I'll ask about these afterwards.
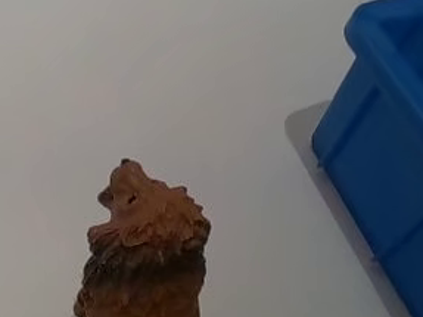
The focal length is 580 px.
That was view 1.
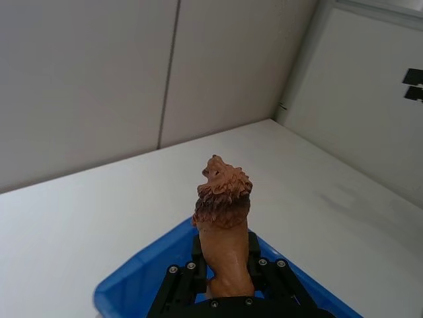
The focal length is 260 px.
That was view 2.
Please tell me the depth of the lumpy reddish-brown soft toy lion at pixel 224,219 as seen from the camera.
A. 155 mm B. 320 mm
A.
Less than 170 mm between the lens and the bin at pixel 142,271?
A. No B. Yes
A.
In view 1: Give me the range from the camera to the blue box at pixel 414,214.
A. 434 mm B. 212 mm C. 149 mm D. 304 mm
B.
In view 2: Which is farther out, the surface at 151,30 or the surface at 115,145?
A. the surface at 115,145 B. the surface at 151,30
A.
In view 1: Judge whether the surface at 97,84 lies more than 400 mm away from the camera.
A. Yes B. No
B.
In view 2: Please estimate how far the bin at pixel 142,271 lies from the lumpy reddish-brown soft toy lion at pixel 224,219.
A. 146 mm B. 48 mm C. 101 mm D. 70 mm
A.
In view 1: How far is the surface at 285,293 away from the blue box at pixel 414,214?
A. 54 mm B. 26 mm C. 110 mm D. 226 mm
A.
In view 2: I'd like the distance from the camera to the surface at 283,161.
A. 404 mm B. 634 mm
B.
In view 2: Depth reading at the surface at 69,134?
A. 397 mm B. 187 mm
A.
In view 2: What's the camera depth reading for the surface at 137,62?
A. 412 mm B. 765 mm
A.
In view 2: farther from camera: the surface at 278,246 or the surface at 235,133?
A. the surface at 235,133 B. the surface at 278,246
A.
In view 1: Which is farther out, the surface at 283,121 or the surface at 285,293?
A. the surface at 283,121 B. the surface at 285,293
A.
